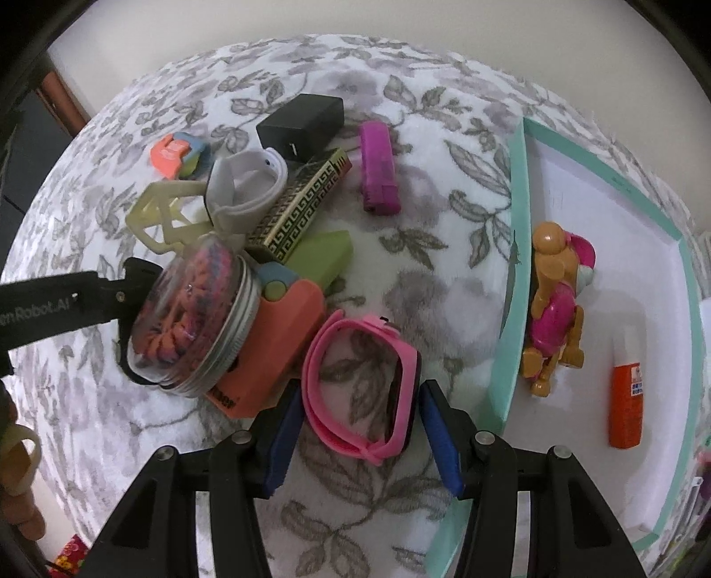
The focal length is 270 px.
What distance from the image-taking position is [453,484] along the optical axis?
6.6 centimetres

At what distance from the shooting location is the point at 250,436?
75 mm

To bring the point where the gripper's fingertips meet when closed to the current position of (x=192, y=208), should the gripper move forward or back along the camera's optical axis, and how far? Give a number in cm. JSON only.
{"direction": "forward", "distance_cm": 2.2}

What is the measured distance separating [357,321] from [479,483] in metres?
0.080

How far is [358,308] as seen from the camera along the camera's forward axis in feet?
0.430

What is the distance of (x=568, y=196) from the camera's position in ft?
0.480

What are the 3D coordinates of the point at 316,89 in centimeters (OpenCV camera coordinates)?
(-3.9, -20.2, 18.3)

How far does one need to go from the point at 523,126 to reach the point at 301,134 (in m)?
0.147

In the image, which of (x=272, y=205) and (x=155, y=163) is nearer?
(x=272, y=205)

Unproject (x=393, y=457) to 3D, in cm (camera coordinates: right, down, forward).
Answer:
(1.5, 6.6, 11.3)

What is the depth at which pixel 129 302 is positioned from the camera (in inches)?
3.86

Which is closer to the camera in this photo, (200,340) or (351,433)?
(200,340)

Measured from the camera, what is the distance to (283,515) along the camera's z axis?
10.5cm

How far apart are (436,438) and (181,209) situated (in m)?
0.203

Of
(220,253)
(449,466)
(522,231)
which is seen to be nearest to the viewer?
(449,466)

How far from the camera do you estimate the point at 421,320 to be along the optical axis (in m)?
0.129

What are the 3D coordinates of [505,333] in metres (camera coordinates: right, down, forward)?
(0.068, 0.009, 0.116)

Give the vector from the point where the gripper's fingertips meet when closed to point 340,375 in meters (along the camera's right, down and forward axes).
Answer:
(-0.010, -0.008, -0.006)

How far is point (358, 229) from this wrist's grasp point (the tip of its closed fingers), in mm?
83

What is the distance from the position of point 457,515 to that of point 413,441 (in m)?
0.042

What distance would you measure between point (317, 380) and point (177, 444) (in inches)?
3.65

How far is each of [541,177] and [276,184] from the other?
7.14 inches

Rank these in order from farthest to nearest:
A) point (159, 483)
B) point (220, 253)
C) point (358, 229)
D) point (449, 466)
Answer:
point (358, 229) > point (220, 253) > point (449, 466) > point (159, 483)

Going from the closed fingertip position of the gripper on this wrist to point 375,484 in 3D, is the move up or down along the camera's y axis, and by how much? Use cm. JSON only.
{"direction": "down", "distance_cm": 4.3}

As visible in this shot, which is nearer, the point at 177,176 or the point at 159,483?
the point at 159,483

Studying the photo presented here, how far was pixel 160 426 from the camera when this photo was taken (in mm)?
115

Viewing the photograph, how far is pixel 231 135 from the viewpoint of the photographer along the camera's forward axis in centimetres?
17.1
